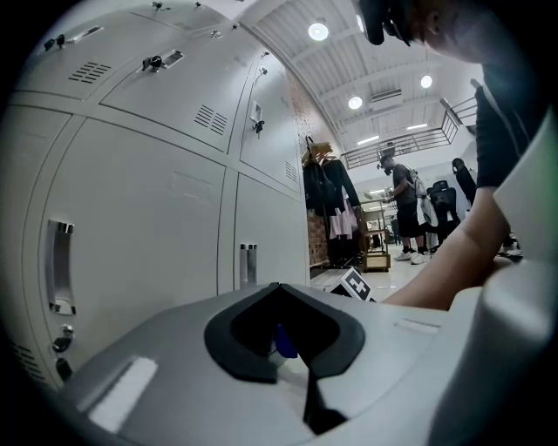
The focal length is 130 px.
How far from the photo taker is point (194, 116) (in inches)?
7.66

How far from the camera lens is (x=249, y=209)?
0.28 meters

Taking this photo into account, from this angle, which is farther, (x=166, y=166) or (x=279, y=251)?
(x=279, y=251)

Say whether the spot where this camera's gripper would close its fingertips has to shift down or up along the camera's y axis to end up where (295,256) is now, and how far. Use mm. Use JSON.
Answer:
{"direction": "down", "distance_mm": 53}

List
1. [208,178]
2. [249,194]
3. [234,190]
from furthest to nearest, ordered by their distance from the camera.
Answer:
[249,194] → [234,190] → [208,178]

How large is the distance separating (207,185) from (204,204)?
0.03 m

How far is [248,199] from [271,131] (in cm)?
30.1

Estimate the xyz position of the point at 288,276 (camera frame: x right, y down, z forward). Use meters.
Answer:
(0.025, 0.154, 0.352)

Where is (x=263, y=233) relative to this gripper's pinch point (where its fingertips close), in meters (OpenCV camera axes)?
(-0.044, -0.025, 0.194)

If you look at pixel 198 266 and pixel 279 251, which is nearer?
pixel 198 266

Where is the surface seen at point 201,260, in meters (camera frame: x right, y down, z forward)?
(-0.122, 0.062, 0.186)

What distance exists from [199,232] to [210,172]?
0.361 feet

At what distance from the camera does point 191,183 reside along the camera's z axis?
18.7 centimetres

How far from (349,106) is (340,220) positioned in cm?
415.1

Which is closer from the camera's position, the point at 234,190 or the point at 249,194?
the point at 234,190

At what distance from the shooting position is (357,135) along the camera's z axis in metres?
3.97

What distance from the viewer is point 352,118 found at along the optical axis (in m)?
3.50

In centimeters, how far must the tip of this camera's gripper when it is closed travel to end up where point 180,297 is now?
16.7

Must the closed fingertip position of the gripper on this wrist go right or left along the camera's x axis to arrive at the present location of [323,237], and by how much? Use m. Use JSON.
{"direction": "right", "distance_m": 0.566}

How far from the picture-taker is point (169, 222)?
15.6cm

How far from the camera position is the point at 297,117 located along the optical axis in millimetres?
1715

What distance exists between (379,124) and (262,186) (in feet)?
18.89

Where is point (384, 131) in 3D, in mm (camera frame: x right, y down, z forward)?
(3925, -3354, 3529)

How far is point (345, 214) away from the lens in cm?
141.0

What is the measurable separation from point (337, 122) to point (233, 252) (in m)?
5.22

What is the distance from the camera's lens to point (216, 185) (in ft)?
0.74

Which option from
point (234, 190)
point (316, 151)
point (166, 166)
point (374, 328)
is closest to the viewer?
point (374, 328)
